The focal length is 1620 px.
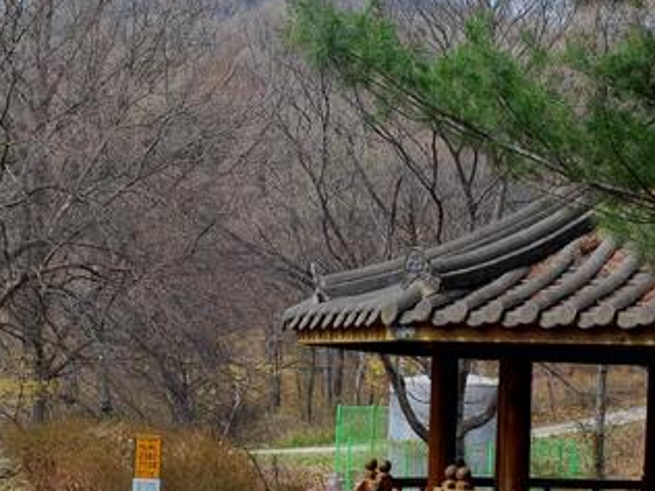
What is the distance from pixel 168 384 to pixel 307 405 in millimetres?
17863

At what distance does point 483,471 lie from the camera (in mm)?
28544

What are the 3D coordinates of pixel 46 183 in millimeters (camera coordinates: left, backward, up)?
(4049, -23272, 896)

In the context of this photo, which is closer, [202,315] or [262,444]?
[202,315]

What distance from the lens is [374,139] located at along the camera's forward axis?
2497 cm

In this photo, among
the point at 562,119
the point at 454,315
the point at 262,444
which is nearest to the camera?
the point at 562,119

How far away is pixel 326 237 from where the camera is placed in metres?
24.5

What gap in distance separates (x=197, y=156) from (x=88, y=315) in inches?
156

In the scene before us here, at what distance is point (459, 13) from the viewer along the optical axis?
2259 centimetres

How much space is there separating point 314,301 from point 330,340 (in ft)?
2.85

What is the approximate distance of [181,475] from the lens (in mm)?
22458

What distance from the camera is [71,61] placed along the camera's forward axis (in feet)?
79.4

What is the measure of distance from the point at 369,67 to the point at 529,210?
11.8 feet

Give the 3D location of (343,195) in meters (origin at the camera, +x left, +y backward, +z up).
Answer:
(-0.25, -25.86, 0.79)

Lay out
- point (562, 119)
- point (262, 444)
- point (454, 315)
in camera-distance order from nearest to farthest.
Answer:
point (562, 119) → point (454, 315) → point (262, 444)

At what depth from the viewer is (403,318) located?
1103cm

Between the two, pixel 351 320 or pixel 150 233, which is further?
pixel 150 233

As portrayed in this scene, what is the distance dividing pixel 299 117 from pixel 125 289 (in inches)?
153

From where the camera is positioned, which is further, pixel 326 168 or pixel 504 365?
pixel 326 168

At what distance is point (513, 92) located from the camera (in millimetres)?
9075

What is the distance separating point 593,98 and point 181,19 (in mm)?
16430

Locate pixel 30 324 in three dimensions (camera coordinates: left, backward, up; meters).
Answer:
(5.27, -28.53, -1.39)

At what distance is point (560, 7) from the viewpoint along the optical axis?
2169cm
